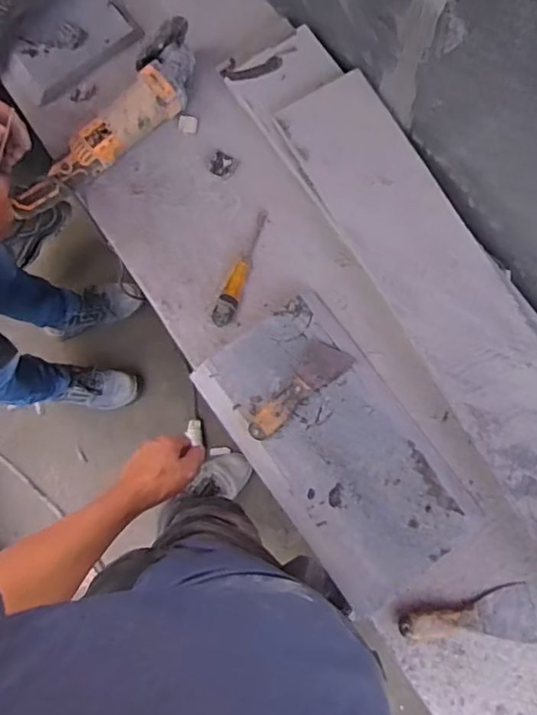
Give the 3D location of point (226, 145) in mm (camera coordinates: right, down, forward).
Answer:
(-68, -346, 882)

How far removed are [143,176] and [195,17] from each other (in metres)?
0.310

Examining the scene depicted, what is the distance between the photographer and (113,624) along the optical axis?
24.0cm

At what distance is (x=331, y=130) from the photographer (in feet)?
2.589

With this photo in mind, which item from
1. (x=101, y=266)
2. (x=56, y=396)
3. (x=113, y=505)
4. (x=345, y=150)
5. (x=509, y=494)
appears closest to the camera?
(x=113, y=505)

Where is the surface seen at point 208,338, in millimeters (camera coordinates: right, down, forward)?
(-92, -29, 823)

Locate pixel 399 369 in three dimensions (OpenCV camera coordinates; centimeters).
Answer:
(19.4, 1.8, 80.1)

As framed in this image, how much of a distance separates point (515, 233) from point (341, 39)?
38.6cm

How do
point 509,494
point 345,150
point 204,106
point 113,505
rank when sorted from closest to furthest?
point 113,505 → point 509,494 → point 345,150 → point 204,106

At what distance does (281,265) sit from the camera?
83.7 cm

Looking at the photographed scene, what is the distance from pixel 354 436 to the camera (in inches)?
29.64

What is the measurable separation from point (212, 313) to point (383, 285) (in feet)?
0.821

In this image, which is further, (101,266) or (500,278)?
(101,266)

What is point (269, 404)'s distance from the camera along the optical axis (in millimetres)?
744

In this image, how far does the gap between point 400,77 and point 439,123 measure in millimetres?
84

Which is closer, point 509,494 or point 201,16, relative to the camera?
point 509,494

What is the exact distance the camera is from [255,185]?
2.818 ft

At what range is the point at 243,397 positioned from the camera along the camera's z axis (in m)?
0.768

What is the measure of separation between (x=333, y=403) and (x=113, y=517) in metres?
0.337

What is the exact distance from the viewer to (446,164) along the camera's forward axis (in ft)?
2.511

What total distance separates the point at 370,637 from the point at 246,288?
0.524 metres

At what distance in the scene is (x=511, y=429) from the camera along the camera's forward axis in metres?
0.695

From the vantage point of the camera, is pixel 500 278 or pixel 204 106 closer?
pixel 500 278
